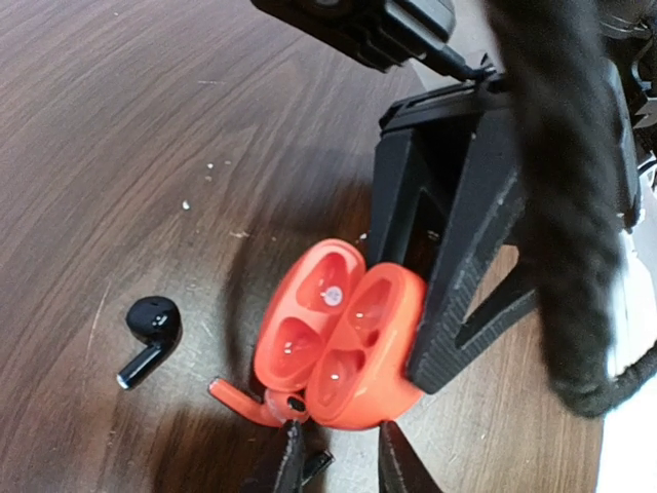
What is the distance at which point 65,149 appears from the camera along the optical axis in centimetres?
11.2

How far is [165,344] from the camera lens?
97mm

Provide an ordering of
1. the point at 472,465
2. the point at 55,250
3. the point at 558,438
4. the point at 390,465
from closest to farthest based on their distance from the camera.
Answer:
the point at 390,465, the point at 55,250, the point at 472,465, the point at 558,438

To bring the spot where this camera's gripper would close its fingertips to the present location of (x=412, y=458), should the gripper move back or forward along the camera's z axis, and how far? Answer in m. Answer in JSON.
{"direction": "back", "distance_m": 0.023}

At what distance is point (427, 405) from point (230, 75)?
0.19m

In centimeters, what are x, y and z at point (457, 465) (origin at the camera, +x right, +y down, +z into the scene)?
(5.0, 8.7, 12.0)

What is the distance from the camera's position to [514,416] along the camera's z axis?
5.53 inches

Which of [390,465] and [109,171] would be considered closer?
[390,465]

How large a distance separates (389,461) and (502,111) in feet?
0.32

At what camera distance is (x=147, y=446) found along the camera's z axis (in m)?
0.09

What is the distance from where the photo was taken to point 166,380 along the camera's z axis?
98mm

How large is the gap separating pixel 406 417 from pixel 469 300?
0.207ft

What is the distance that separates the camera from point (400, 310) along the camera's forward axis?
8.4cm

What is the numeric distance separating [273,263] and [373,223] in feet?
0.14

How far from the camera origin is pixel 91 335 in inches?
3.66

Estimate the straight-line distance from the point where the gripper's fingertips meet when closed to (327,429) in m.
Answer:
0.02

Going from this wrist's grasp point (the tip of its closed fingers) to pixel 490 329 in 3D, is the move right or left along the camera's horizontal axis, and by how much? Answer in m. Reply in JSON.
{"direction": "right", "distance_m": 0.044}

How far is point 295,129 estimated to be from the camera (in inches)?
6.34

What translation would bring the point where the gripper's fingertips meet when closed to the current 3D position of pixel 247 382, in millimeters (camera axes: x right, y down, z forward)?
(-31, -11, 14)

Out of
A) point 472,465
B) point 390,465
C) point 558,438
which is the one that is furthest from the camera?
point 558,438

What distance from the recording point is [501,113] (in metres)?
0.09

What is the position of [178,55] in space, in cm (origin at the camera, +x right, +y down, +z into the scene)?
(-8.8, -11.1, 15.5)

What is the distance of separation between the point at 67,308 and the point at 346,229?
0.12 meters

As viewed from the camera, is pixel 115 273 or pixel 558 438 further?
pixel 558 438

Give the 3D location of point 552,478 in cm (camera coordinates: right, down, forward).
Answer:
(11.5, 11.8, 13.3)

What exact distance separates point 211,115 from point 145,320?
0.333 ft

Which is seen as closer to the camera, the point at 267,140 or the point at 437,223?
the point at 437,223
